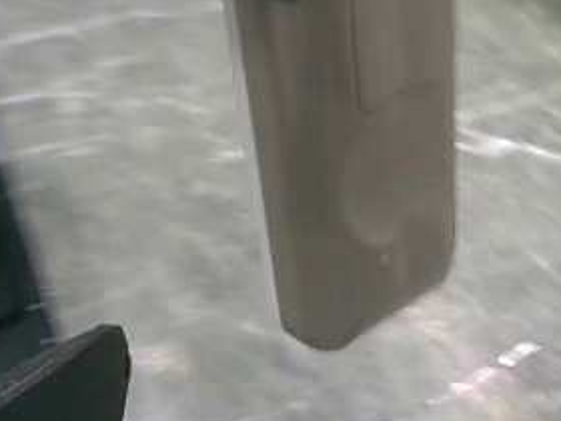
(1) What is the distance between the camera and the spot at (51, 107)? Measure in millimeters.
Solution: 541 mm
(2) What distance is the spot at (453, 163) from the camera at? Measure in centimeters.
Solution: 17 cm
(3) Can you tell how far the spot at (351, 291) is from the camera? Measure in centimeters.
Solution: 16 cm
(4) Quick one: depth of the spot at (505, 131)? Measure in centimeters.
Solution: 44 cm
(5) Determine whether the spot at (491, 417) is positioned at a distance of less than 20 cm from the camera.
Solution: no
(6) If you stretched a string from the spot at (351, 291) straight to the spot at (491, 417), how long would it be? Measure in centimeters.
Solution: 22 cm
